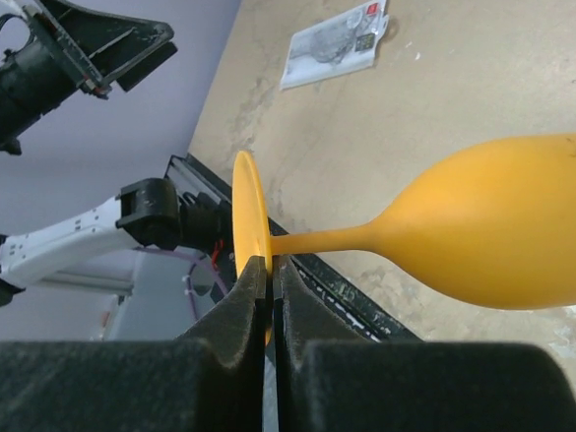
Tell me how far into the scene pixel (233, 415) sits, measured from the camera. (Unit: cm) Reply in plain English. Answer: It's about 5.5 cm away.
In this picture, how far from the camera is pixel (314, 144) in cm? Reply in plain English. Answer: Depth: 52.6 cm.
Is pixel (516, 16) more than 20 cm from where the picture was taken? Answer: Yes.
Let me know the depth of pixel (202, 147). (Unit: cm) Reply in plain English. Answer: That's 78.8 cm.
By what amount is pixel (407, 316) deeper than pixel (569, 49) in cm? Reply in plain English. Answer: Roughly 6.2 cm farther from the camera.
